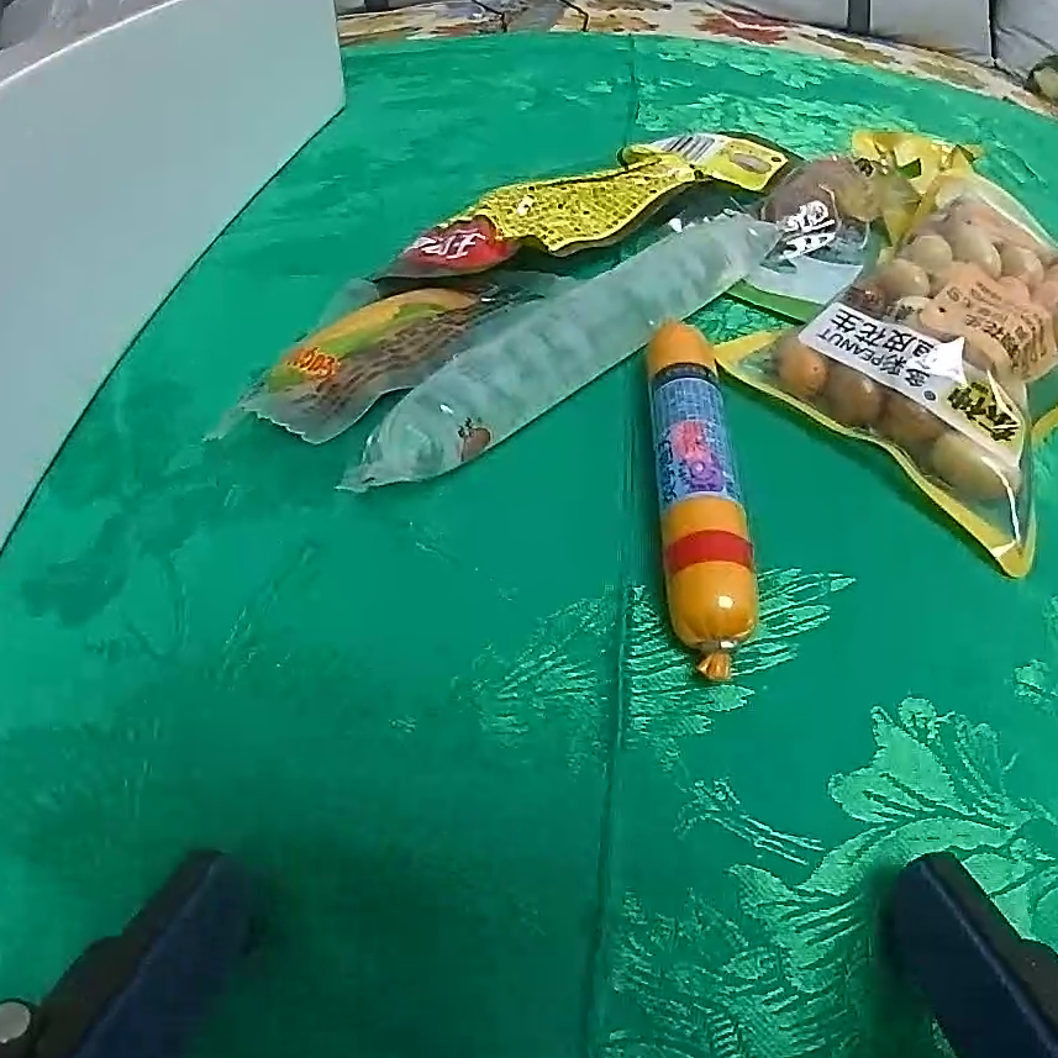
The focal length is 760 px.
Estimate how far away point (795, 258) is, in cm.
21.4
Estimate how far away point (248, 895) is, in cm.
10.7
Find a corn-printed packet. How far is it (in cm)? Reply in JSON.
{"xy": [361, 359], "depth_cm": 15.7}
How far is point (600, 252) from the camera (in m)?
0.213
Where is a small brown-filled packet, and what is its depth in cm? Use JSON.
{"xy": [817, 205], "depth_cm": 21.6}
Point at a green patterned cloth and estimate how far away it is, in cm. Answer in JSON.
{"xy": [435, 779], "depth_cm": 12.3}
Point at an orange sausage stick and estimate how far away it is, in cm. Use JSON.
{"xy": [700, 489], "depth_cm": 14.0}
